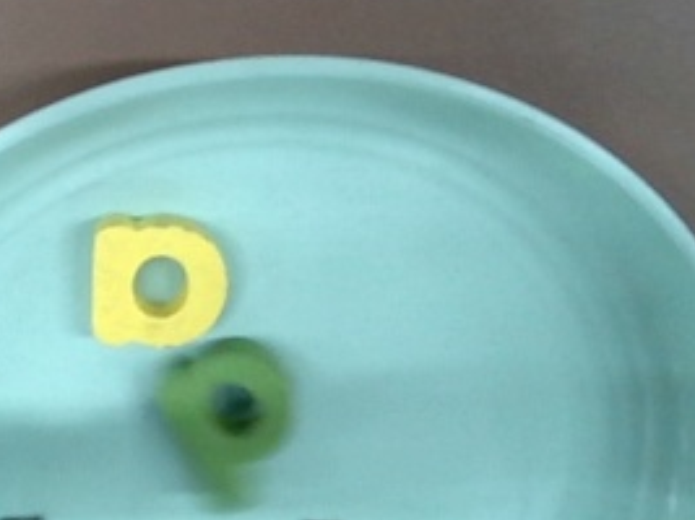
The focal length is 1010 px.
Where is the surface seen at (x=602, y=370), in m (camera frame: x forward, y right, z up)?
(0.216, 0.052, -0.023)

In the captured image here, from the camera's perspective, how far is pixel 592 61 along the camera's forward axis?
0.659 ft

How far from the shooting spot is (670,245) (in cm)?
19.2

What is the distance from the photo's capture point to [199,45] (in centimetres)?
18.3

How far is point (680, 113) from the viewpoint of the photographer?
0.209 metres

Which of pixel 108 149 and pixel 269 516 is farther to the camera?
pixel 269 516

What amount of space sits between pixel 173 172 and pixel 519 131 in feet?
0.203

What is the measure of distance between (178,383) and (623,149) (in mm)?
101

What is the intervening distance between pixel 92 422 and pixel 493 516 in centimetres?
9.1

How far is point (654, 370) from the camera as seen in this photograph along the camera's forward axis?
21.3 centimetres

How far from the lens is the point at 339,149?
185mm

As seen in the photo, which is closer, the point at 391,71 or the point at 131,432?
the point at 391,71

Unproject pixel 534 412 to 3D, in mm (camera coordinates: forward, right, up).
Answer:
(221, 39, -32)

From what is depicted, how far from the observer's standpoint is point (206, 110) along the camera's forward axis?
0.564ft

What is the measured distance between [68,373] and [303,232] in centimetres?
5.4

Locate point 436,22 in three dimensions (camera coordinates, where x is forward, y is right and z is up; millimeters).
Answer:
(191, 16, 45)

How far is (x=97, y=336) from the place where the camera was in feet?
0.633

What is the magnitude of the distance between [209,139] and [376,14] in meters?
0.040

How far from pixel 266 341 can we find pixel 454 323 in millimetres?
38

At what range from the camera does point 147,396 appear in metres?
0.201

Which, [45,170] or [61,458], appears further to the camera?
[61,458]
